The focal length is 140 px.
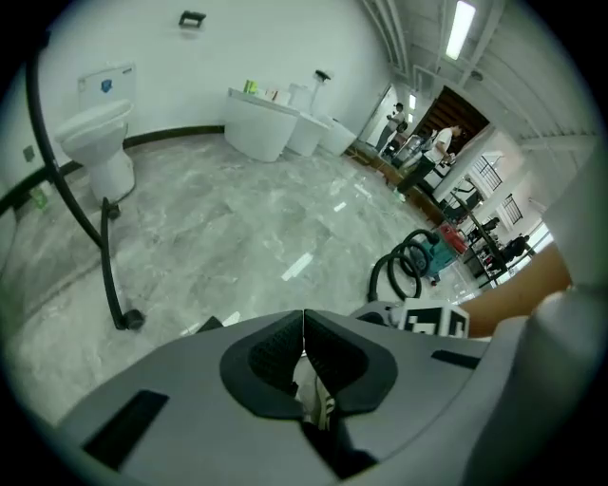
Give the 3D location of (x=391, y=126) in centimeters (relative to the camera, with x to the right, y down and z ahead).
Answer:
(260.7, -340.9, 319.9)

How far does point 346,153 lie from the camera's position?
2872 millimetres

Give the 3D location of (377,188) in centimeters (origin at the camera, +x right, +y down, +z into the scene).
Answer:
(115.1, -82.6, 203.7)

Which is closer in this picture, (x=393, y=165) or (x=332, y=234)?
(x=332, y=234)

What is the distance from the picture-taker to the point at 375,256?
89.4 centimetres

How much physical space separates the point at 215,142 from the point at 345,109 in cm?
292.5

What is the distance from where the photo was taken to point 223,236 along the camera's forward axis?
1.824 ft

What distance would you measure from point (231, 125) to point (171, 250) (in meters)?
1.21

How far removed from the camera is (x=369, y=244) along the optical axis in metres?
0.94

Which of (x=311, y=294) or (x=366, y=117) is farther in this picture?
(x=366, y=117)

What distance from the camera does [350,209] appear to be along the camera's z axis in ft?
3.79

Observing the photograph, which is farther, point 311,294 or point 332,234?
point 332,234

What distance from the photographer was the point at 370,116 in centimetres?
330.2

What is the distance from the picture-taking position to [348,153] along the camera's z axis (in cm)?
286.2

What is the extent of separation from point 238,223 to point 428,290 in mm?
1513

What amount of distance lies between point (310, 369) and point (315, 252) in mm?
494

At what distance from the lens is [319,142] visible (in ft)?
7.53

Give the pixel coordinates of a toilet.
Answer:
(101,142)
